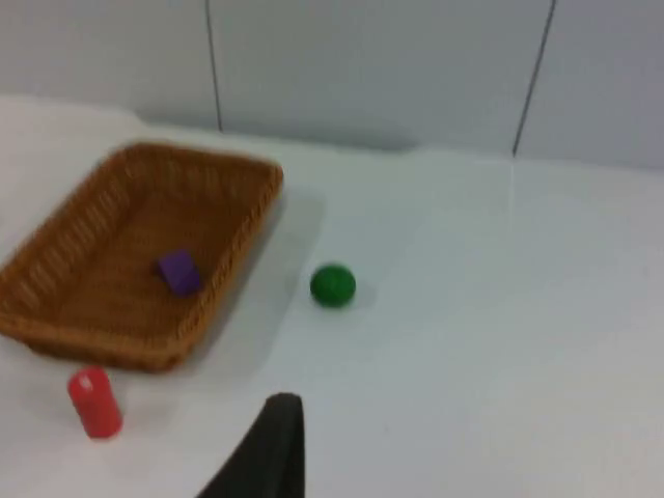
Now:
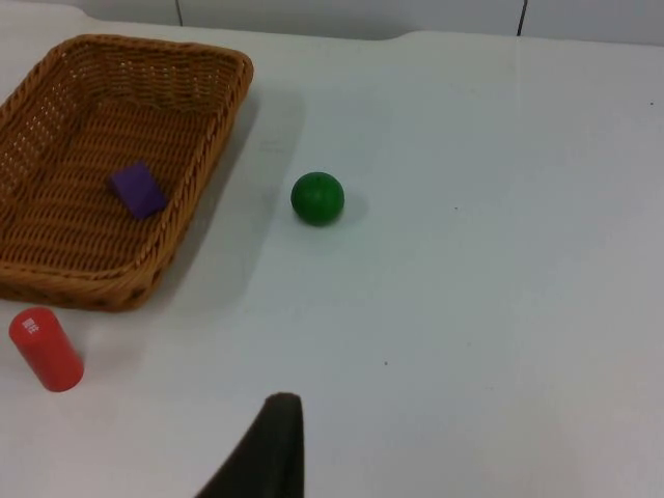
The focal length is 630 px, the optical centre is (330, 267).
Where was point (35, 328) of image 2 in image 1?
[89, 384]
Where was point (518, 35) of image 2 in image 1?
[514, 154]
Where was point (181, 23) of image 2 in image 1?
[220, 128]
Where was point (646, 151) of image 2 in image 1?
[622, 260]
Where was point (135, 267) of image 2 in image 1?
[177, 338]
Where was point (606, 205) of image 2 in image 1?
[584, 305]
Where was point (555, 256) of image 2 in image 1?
[538, 346]
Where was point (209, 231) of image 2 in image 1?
[237, 310]
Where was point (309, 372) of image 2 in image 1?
[319, 437]
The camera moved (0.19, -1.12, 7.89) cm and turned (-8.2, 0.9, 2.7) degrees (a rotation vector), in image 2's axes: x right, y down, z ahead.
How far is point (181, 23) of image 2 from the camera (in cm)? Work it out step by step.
Same point in image 1: (220, 128)
Lens distortion: small
Corrected for the turn = (220, 128) rotated by (8.2, -0.9, -2.7) degrees = (196, 35)
Shift in x = 196 − 181 = 15 px
Pixels from centre = 196 − 330 = -134 px
Depth = (focal length × move right − pixels from centre × move ahead) ÷ shift = (630 × 0.19 − (-134) × 7.89) ÷ 15 = (119.7 − (-1057.26)) ÷ 15 = 1176.96 ÷ 15 = 78.5 cm
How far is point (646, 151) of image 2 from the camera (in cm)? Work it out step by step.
Same point in image 1: (622, 260)
Lens distortion: small
Corrected for the turn = (622, 260) rotated by (8.2, -0.9, -2.7) degrees = (611, 156)
Shift in x = 611 − 646 = -35 px
Pixels from centre = 611 − 330 = 281 px
Depth = (focal length × move right − pixels from centre × move ahead) ÷ shift = (630 × 0.19 − 281 × 7.89) ÷ (-35) = (119.7 − 2217.09) ÷ (-35) = -2097.39 ÷ (-35) = 59.9 cm
